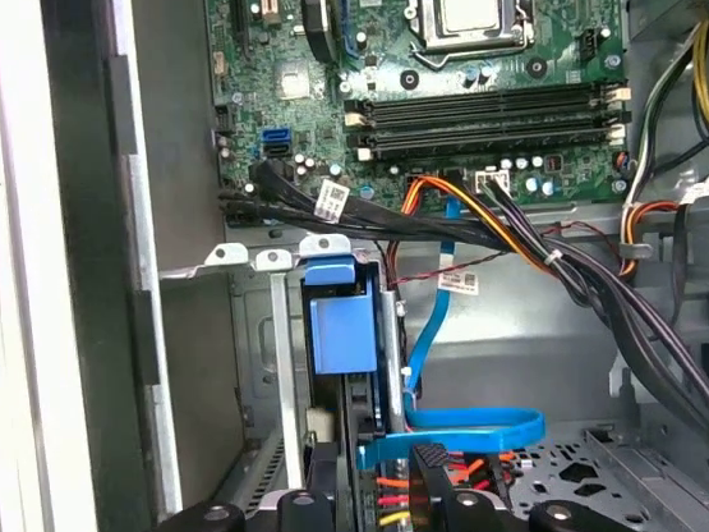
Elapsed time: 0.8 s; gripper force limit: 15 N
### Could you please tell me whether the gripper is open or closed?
The gripper looks open, with a gap between its two dark fingers at the bottom of the view.

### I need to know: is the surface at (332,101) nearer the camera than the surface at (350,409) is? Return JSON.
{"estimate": false}

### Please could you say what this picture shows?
It shows the inside of an opened desktop computer, seen from a camera mounted above a gripper.

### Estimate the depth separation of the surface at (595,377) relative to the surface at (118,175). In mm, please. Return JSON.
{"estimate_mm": 168}

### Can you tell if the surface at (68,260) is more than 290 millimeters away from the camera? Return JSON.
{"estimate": false}

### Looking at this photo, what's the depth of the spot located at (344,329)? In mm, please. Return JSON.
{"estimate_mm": 175}

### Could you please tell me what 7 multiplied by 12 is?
7 multiplied by 12 is 84.

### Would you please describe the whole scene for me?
This is the inside of an open metal computer case, with a green circuit board at the top and bundles of black, orange and yellow wires running across it. A blue and black plastic part sits near the middle beside a bright blue flat cable. Dark gripper parts are visible along the bottom edge.

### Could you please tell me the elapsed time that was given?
The elapsed time given is 0.8 s.

